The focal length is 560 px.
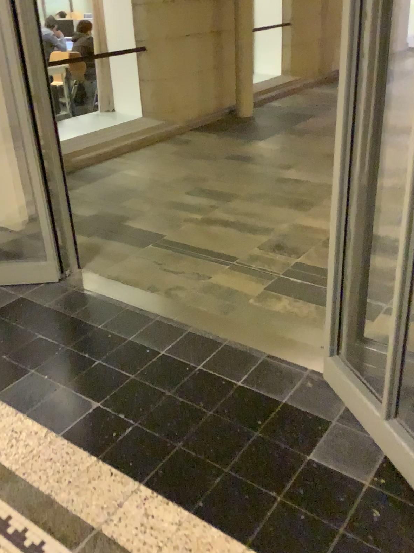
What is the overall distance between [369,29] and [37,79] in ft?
5.65

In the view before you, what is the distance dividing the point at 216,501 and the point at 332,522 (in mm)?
352

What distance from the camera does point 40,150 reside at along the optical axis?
114 inches

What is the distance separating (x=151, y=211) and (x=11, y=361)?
1.88m

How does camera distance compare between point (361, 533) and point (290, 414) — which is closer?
point (361, 533)

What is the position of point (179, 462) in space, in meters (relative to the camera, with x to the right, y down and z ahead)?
(-0.09, 0.63, 1.93)

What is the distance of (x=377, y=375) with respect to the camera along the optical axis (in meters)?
1.91

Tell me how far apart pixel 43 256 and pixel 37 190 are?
375 mm

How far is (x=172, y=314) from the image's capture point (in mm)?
2784

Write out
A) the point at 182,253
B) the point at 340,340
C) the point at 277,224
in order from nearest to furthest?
1. the point at 340,340
2. the point at 182,253
3. the point at 277,224

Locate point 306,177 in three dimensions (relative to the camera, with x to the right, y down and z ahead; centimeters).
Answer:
(82, -82, 456)

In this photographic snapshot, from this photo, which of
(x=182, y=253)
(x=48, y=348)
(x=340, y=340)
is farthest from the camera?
(x=182, y=253)

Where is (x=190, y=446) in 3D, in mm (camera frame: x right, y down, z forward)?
(-59, 596, 1990)

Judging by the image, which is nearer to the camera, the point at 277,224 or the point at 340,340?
the point at 340,340

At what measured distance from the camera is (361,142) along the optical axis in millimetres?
1900

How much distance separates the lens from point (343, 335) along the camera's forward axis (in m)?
2.32

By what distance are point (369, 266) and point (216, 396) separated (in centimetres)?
80

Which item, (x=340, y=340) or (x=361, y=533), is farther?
(x=340, y=340)

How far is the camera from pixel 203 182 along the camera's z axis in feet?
15.2

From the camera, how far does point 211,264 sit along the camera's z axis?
326cm

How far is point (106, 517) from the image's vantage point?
1737 mm

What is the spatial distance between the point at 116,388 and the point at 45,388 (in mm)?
299

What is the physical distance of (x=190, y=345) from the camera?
2.54 m
